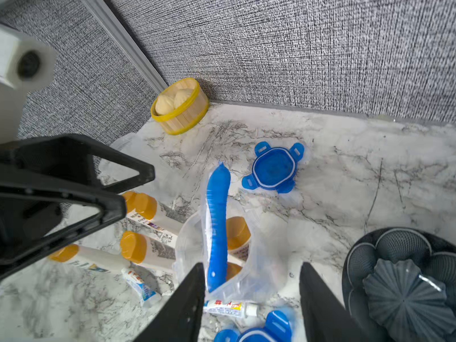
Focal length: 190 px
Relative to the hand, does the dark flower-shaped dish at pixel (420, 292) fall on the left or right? right
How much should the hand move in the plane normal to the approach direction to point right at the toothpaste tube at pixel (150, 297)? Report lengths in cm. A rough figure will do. left 17 cm / down 23 cm
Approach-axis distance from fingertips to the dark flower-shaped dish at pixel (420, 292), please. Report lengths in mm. 59 mm
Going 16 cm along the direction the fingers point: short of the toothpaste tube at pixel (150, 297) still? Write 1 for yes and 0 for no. 0
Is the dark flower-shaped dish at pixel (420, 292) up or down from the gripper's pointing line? down
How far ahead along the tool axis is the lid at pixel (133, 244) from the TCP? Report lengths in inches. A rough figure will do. 4 in
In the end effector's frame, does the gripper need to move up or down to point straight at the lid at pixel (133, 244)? down
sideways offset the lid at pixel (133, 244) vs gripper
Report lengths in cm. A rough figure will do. left 15 cm
